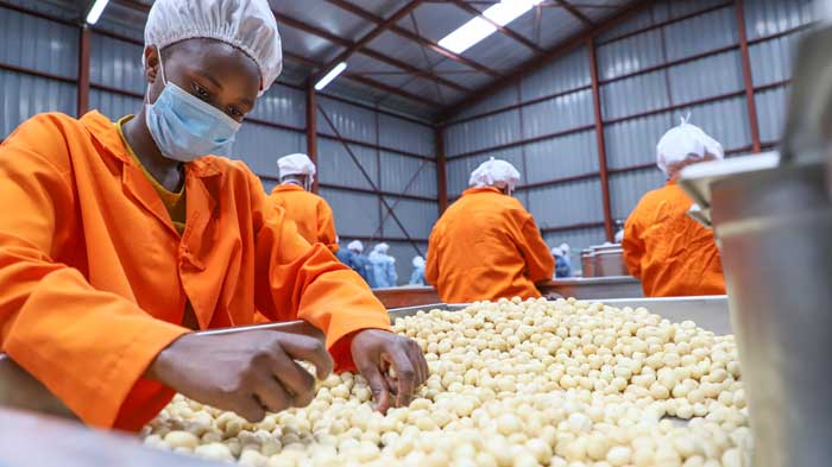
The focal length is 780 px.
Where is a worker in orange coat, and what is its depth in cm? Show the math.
Pixel: (672, 228)
Opposite edges: (669, 296), (682, 120)
Size in pixels = √((682 − 669)² + (296 − 120)²) = 176 px
True size ≈ 75.0 cm
Depth = focal length × true size / size in pixels = 780 × 75.0 / 176 = 332.4 cm
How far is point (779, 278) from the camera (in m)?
1.078
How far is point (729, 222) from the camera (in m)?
1.120
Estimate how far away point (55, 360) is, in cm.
131.4
